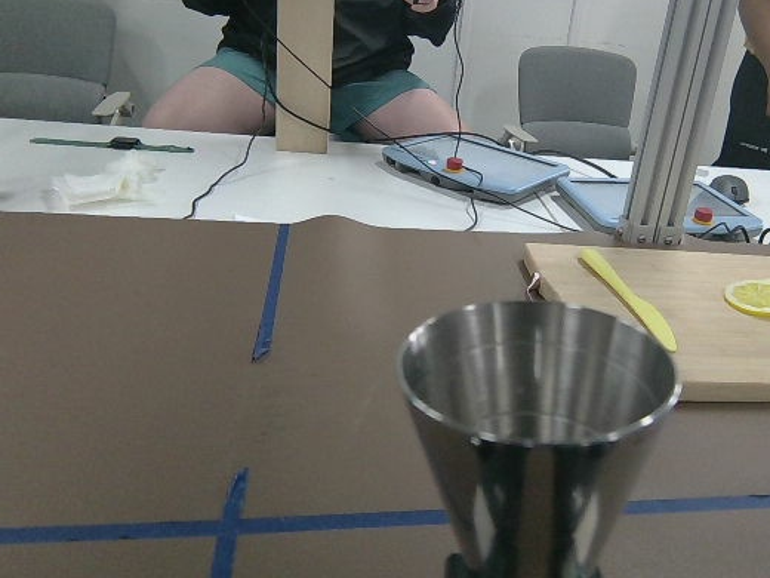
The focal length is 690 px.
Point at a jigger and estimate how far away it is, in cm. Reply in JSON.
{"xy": [541, 400], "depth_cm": 14.8}
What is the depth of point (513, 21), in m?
2.580
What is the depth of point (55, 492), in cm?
35.5
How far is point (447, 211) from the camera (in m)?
1.096
